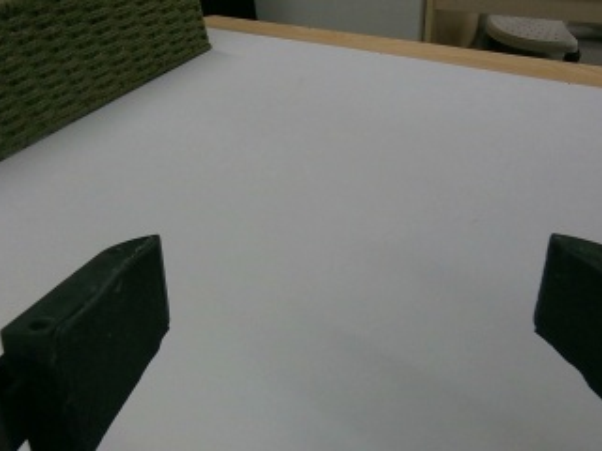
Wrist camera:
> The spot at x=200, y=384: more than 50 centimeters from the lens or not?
no
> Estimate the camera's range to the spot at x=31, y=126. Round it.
41 centimeters
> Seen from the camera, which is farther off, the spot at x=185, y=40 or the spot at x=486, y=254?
the spot at x=185, y=40
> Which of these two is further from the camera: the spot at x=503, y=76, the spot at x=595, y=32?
the spot at x=595, y=32
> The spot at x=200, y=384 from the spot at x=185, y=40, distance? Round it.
45 centimeters
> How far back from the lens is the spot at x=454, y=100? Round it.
38 centimeters
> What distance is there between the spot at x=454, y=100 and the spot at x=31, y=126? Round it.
41 centimeters
